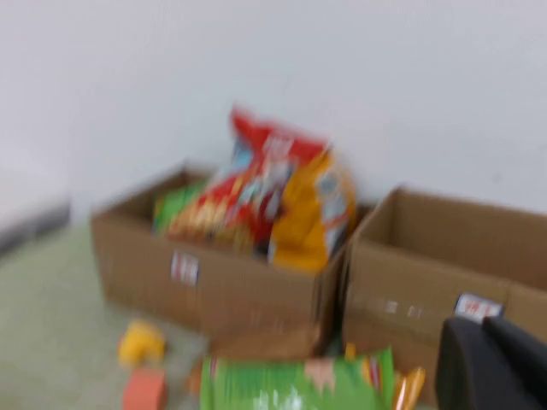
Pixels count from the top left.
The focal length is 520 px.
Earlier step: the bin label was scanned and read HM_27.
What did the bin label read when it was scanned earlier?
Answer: The bin label read HM_27.
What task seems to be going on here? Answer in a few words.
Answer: Sorting packaged items into boxes
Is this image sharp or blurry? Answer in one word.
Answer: Blurry
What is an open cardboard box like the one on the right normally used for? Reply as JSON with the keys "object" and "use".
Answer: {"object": "cardboard box", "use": "storing or carrying items"}
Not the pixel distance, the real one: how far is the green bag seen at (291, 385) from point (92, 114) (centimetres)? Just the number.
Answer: 58.9
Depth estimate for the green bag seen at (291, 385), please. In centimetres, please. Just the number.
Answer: 52.0
